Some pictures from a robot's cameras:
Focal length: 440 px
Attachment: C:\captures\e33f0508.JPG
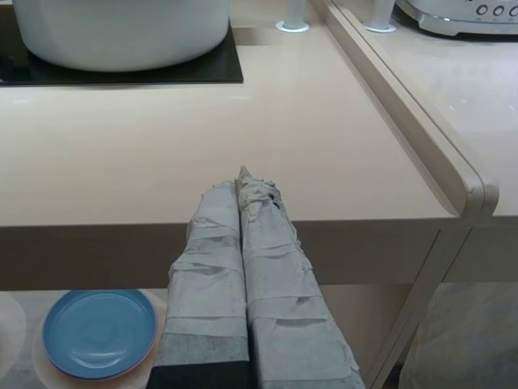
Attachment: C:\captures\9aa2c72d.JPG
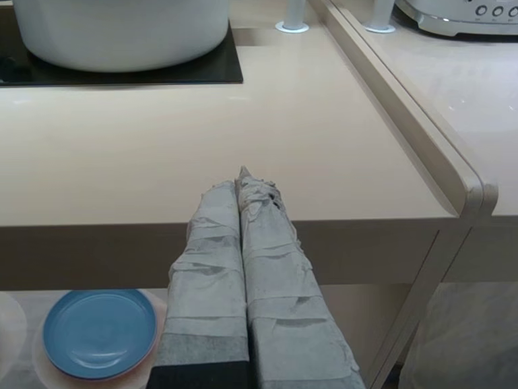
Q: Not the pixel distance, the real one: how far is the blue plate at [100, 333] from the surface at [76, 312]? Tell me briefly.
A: Best guess: 6.3 centimeters.
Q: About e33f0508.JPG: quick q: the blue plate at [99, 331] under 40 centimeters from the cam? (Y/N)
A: N
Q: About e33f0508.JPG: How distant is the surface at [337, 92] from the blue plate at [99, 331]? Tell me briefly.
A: Looks like 54.0 centimeters.
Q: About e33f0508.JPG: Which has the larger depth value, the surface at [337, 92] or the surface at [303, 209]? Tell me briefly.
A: The surface at [337, 92] is further.
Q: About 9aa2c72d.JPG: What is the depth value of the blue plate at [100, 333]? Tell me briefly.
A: Around 70.4 centimeters.
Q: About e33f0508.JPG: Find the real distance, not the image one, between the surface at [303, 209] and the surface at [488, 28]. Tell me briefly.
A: Estimated: 54.1 centimeters.
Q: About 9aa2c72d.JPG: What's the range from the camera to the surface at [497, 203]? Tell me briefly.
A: I'd estimate 41.6 centimeters.
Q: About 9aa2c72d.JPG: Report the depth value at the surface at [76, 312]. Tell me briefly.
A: Roughly 72.6 centimeters.
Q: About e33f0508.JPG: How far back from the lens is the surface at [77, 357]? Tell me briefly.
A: 66.2 centimeters from the camera.
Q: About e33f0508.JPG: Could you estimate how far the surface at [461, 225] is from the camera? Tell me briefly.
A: It's 40.3 centimeters away.
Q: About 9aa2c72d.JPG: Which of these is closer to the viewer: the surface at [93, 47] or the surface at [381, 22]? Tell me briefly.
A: The surface at [93, 47], by the look of it.
